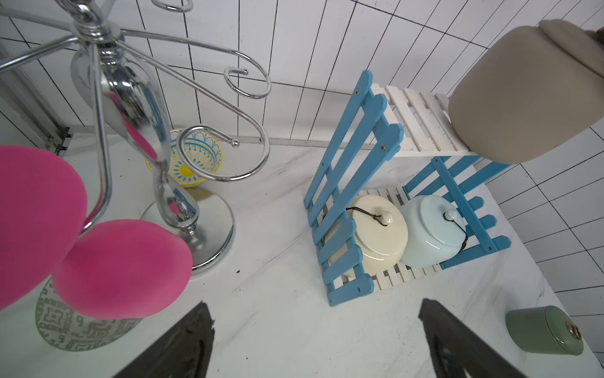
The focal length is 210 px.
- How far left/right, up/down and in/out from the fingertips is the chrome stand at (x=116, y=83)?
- Left 13.4 cm, up 8.4 cm, forward 9.7 cm
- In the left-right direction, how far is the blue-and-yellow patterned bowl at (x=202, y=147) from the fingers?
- Left 22.1 cm
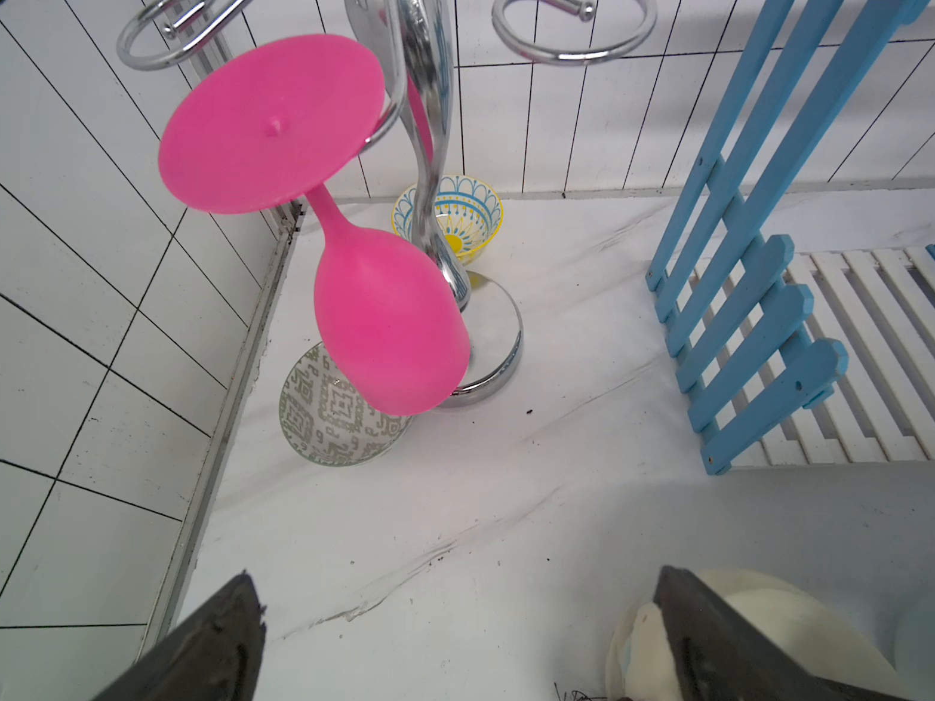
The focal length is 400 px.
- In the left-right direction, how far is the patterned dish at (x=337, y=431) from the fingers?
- Left 10.0 cm
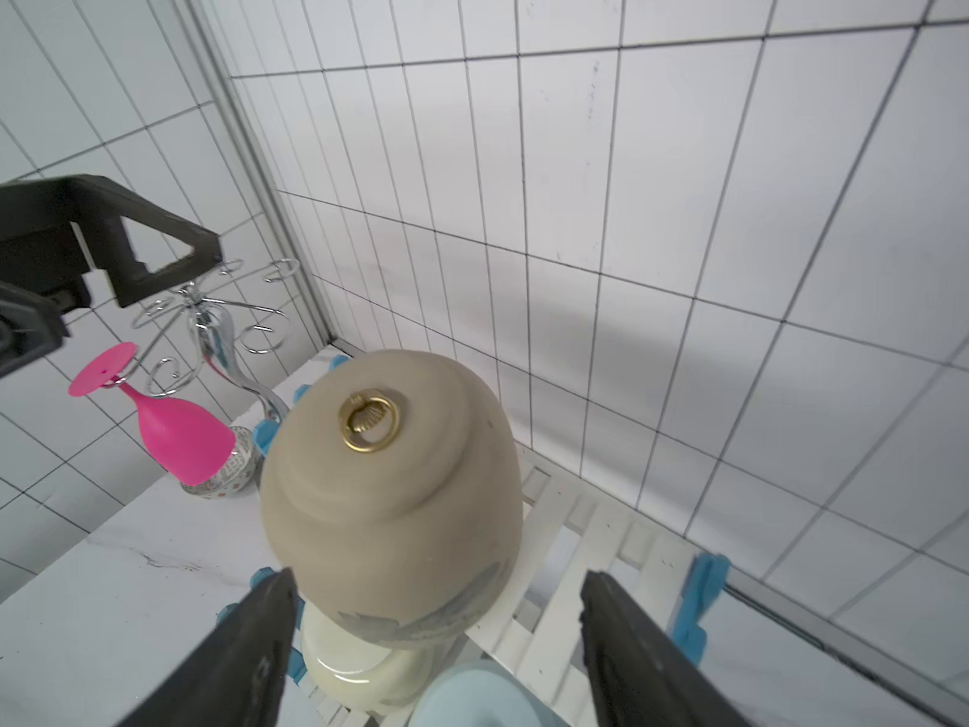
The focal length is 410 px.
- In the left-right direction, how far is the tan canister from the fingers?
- Left 1.9 cm
